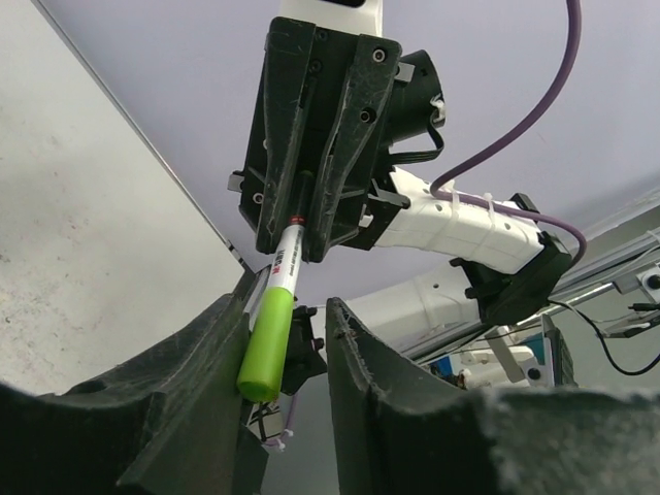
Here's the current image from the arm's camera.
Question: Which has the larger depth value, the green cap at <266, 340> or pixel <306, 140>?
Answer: Pixel <306, 140>.

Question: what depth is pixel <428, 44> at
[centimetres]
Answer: 69.5 cm.

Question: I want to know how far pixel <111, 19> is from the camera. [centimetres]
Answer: 71.8 cm.

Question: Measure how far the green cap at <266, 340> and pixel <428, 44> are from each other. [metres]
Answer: 0.683 m.

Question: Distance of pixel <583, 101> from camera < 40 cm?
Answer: No.

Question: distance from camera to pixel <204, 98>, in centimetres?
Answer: 75.5 cm.

